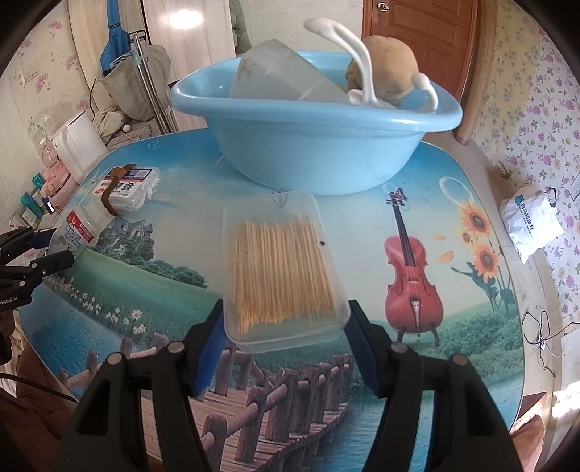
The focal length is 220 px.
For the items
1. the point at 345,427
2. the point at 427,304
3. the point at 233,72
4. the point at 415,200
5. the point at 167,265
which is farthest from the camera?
the point at 233,72

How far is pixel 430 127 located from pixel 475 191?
18.4cm

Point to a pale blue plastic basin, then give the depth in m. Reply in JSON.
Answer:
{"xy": [312, 145], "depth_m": 0.115}

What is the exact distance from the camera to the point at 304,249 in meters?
0.14

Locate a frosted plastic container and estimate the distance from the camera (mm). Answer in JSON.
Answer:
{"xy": [276, 69], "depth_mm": 85}

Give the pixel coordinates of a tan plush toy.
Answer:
(390, 60)

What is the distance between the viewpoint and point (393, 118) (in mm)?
78

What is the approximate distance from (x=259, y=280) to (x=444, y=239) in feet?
0.50

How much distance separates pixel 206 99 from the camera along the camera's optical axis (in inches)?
3.67

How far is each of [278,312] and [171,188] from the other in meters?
0.17

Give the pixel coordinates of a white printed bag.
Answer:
(531,222)

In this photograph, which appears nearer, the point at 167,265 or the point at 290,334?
the point at 290,334

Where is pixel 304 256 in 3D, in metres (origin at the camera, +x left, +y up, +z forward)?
(-0.011, -0.007, 0.141)

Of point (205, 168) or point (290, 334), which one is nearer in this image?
point (290, 334)

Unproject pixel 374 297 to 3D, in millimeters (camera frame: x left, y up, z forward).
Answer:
(-55, -33, 131)

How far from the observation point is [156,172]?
0.19 meters

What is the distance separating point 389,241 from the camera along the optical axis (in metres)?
0.15

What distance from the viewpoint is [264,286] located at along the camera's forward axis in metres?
0.13

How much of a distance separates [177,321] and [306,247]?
98 millimetres

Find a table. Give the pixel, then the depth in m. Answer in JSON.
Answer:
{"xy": [471, 203], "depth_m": 0.176}

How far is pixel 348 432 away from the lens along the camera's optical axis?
0.09 m

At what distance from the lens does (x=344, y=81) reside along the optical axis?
0.725ft
